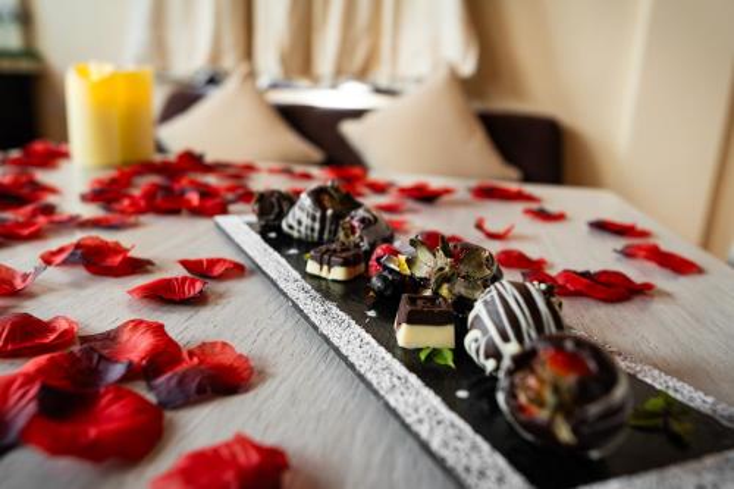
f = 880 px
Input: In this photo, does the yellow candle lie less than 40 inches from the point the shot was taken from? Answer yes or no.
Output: yes
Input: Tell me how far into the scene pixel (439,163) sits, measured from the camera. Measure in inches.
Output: I'd estimate 40.1 inches.
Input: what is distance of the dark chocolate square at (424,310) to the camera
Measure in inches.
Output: 14.5 inches.
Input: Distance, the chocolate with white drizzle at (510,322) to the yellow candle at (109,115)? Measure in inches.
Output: About 18.6 inches.
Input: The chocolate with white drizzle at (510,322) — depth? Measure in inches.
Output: Around 13.6 inches.
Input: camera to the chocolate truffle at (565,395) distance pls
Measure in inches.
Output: Depth: 12.2 inches.
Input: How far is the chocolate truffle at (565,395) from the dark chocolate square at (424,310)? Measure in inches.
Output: 3.1 inches or so.
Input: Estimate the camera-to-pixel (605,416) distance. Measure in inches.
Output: About 12.2 inches from the camera.
